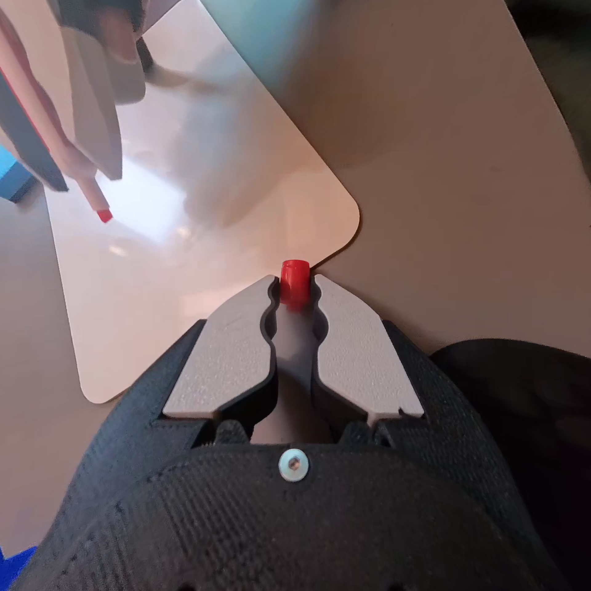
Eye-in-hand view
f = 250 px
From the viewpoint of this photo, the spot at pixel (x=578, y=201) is 0.117 m away.
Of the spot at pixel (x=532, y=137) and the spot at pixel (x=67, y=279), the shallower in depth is the spot at pixel (x=532, y=137).
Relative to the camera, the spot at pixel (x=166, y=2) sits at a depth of 0.262 m.
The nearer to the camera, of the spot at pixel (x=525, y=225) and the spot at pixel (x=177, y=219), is the spot at pixel (x=525, y=225).
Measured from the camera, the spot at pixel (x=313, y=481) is 0.047 m away.
